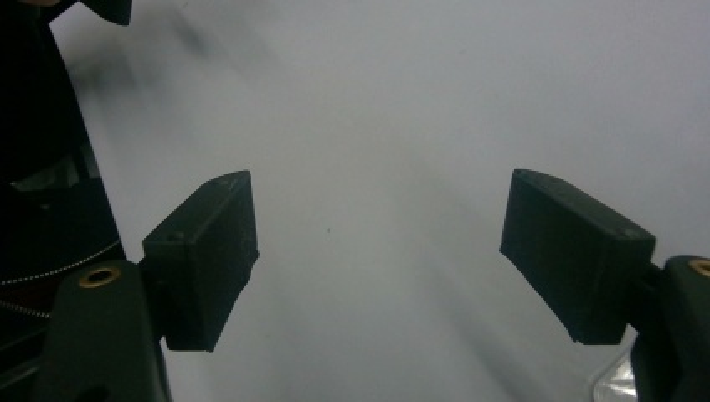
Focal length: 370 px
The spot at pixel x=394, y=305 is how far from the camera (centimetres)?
17.0 centimetres.

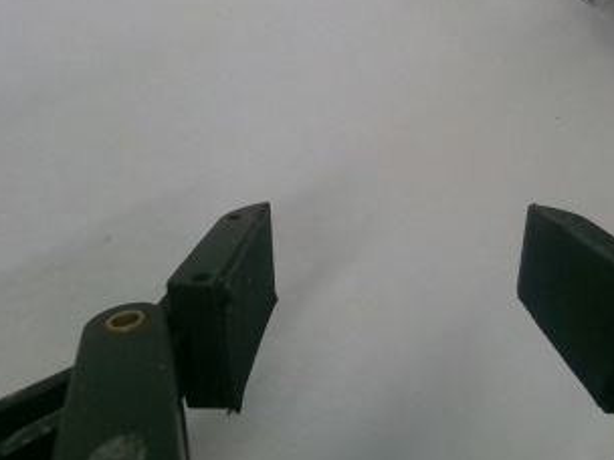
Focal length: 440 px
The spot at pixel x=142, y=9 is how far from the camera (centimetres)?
17.9 centimetres.

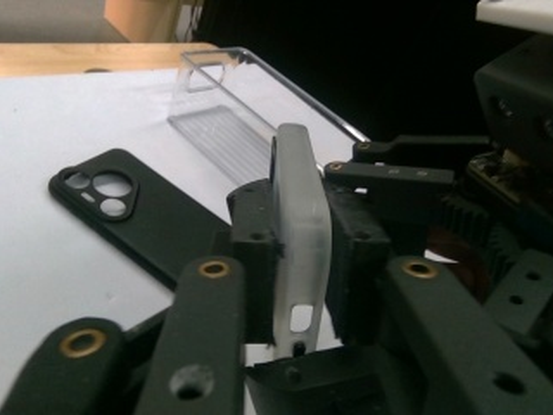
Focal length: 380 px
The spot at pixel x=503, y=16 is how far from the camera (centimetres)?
11.2 centimetres.

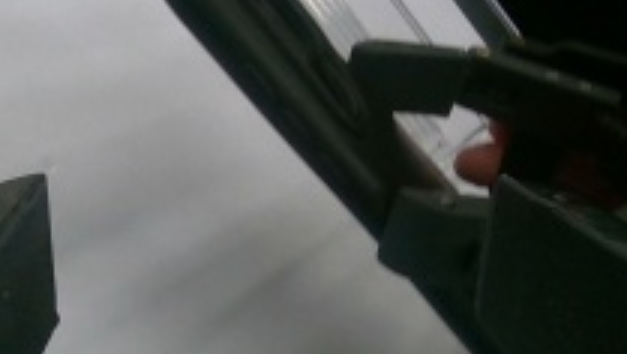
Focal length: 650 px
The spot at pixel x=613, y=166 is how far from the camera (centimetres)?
21.5 centimetres.

